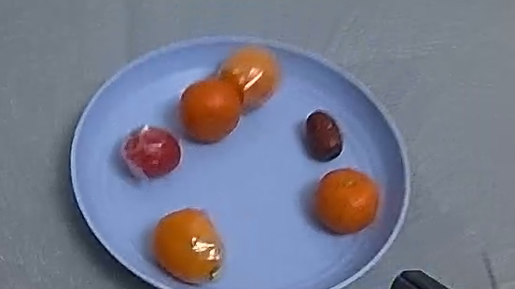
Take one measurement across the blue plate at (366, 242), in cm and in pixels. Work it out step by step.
True size ≈ 19.5 cm
Edge pixels: (70, 159), (407, 190)
Size in pixels = sqrt((407 - 70)^2 + (190 - 159)^2) = 338 px
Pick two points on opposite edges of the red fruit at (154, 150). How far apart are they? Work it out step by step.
True size ≈ 3.5 cm
Edge pixels: (121, 156), (181, 147)
Size in pixels = sqrt((181 - 121)^2 + (156 - 147)^2) = 61 px
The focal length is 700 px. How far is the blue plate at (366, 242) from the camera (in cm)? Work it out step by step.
Depth = focal length * true size / size in pixels = 700 * 19.5 / 338 = 40.4 cm
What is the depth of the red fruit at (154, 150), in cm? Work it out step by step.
Depth = focal length * true size / size in pixels = 700 * 3.5 / 61 = 40.2 cm
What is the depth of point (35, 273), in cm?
36.9
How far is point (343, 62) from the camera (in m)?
0.480
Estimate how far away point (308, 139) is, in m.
0.421
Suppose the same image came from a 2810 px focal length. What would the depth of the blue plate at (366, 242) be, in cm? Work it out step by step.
Depth = focal length * true size / size in pixels = 2810 * 19.5 / 338 = 162.1 cm
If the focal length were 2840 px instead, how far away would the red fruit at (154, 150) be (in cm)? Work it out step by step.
Depth = focal length * true size / size in pixels = 2840 * 3.5 / 61 = 163.0 cm
